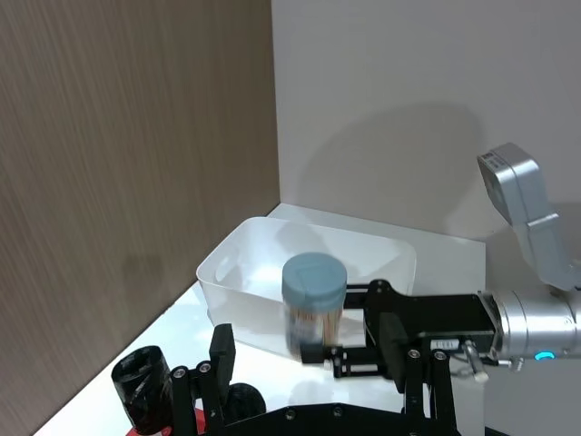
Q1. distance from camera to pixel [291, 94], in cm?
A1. 81

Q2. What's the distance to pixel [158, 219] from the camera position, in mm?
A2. 566

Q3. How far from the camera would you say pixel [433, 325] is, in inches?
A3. 11

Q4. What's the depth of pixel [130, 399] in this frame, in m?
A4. 0.31

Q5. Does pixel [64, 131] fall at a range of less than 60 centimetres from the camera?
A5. Yes

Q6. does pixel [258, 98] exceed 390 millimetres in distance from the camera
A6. Yes

